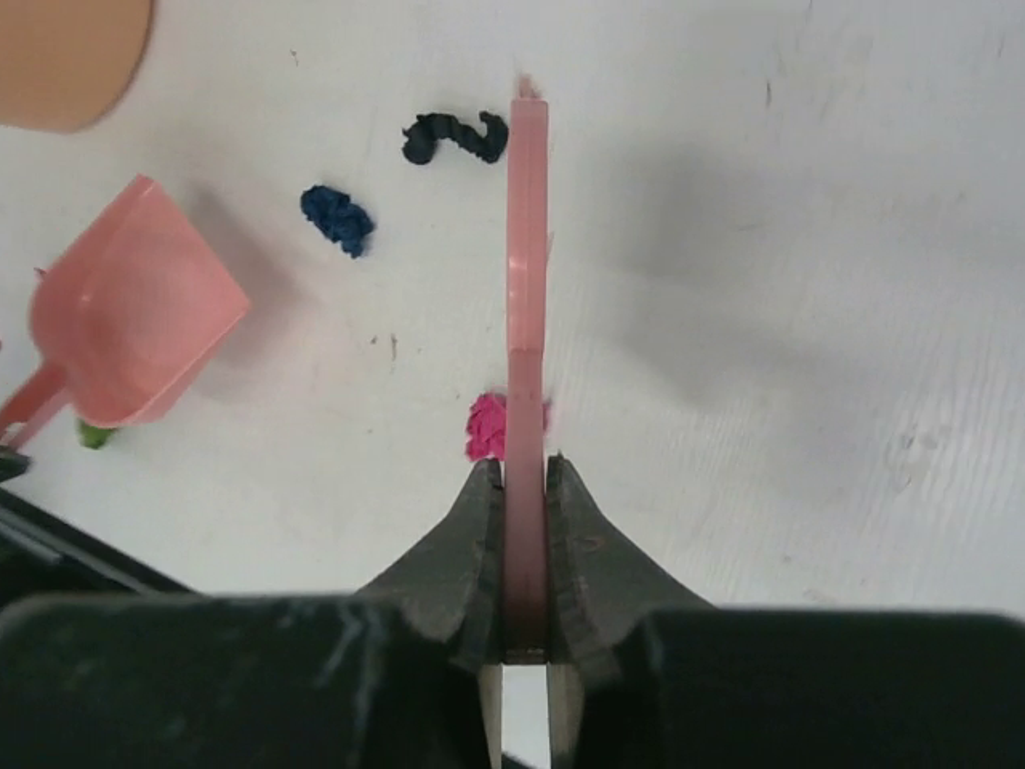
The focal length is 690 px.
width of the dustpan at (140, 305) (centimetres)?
17.9 centimetres
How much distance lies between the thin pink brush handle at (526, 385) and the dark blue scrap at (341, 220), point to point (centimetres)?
35.8 centimetres
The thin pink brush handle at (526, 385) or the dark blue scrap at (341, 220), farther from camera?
the dark blue scrap
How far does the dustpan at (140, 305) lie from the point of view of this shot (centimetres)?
47.3 centimetres
